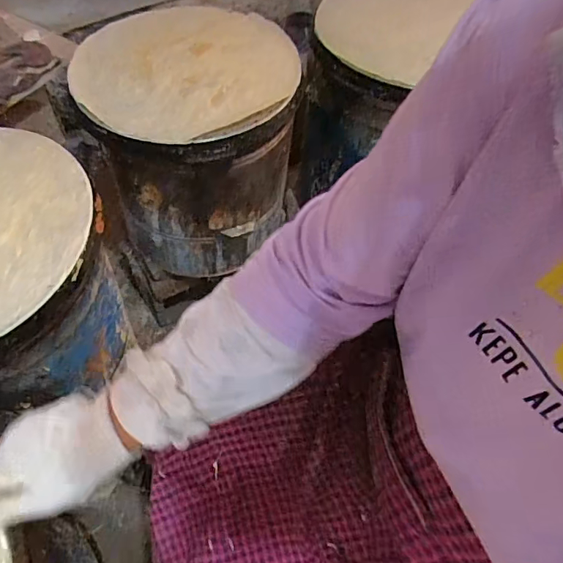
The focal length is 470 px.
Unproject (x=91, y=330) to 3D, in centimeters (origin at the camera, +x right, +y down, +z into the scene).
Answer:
(-28.4, 7.3, 67.0)

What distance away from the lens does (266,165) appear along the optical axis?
0.81 meters

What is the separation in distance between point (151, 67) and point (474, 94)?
63.5 cm

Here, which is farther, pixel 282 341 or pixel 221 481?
pixel 221 481

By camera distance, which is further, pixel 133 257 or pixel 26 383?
pixel 133 257

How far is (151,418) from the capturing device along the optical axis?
377 mm

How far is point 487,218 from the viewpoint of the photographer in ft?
0.84

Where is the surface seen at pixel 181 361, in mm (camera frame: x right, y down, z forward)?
(-84, 65, 381)

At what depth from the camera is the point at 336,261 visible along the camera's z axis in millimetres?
348

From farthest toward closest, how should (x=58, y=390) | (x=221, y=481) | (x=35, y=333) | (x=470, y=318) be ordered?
(x=58, y=390)
(x=221, y=481)
(x=35, y=333)
(x=470, y=318)

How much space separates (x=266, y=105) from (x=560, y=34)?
1.864 ft

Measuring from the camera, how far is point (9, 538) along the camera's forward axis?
15.70 inches

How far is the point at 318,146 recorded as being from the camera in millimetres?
986

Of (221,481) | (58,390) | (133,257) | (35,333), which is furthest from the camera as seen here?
(133,257)

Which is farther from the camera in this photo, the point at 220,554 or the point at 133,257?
the point at 133,257

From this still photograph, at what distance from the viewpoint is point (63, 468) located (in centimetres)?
36.9

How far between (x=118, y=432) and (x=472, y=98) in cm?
34.3

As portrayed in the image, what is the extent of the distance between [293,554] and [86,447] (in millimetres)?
310

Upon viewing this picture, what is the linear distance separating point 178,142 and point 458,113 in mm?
508

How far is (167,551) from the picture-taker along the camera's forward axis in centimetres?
59.6

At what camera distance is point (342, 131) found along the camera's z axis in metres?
0.89

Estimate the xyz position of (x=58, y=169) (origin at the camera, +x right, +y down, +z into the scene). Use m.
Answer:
(-0.307, -0.154, 0.603)

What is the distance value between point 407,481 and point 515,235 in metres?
0.26
